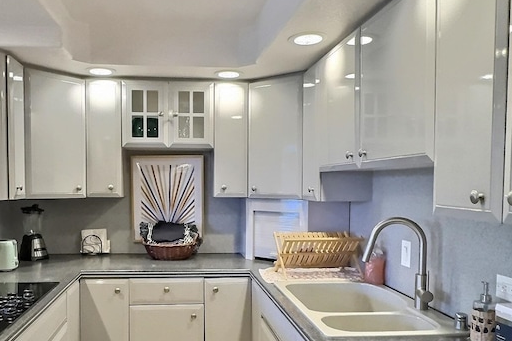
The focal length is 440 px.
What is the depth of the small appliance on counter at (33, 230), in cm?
302.7
